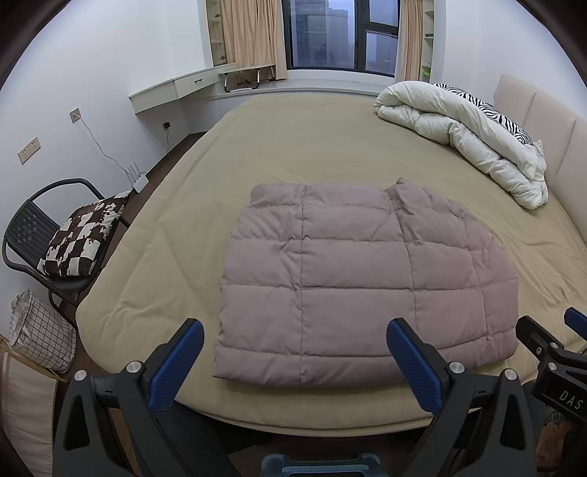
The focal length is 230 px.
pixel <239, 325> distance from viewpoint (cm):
24.8
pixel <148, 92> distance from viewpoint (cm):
118.0
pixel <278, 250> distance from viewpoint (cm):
30.5
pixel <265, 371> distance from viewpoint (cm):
22.8
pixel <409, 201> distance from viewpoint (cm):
32.5
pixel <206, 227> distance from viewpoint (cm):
44.2
